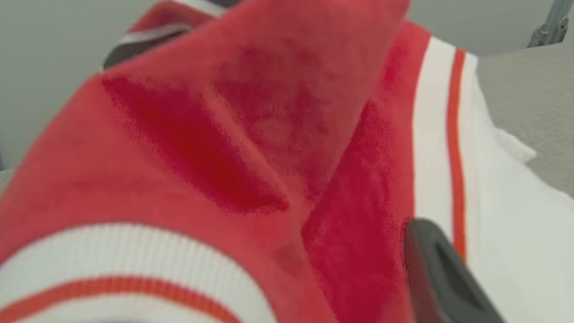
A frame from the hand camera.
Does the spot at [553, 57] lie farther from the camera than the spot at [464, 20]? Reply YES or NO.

NO.

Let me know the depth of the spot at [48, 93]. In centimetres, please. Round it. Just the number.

58

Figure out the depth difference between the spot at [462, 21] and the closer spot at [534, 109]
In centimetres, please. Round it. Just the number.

57

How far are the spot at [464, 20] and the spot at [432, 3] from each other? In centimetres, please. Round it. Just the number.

11

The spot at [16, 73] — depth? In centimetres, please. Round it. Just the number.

55

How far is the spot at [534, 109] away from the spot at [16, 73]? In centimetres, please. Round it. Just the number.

48

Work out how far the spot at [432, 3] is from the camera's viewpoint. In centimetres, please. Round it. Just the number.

90

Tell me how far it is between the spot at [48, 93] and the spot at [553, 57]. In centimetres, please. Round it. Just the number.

51

